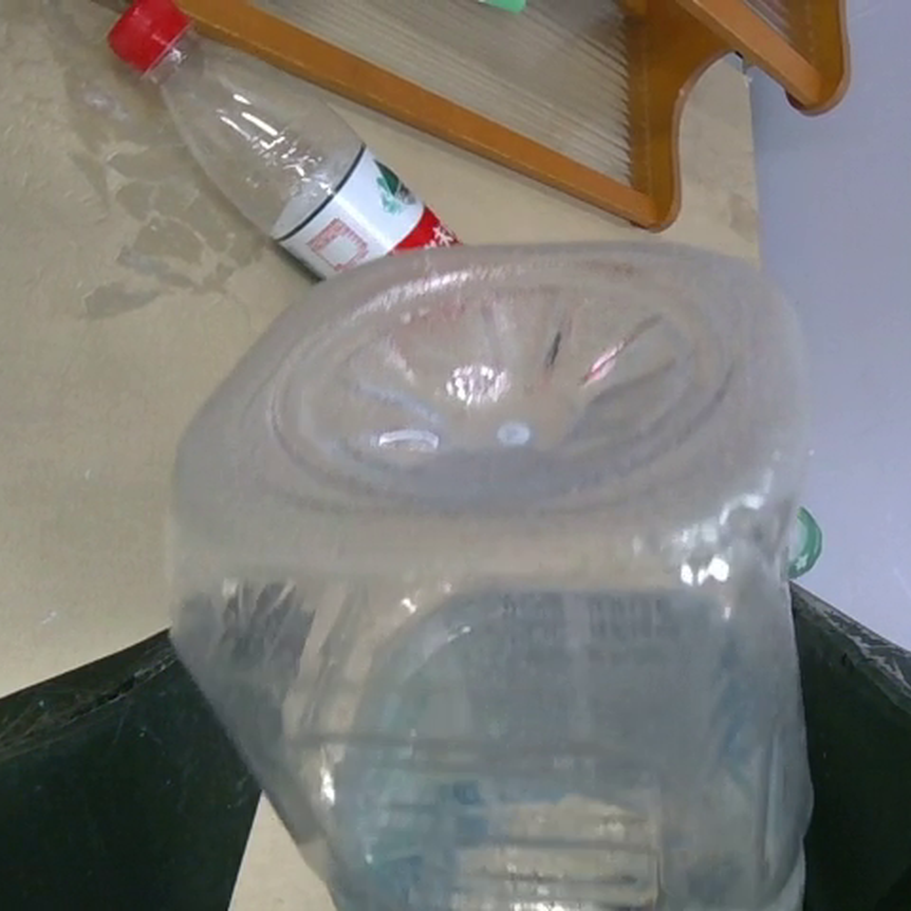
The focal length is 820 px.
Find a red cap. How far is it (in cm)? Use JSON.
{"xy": [137, 37], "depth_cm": 33.0}
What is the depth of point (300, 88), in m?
0.421
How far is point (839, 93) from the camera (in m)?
0.517
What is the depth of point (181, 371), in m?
0.367
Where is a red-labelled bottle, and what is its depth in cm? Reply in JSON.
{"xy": [289, 162], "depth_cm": 37.6}
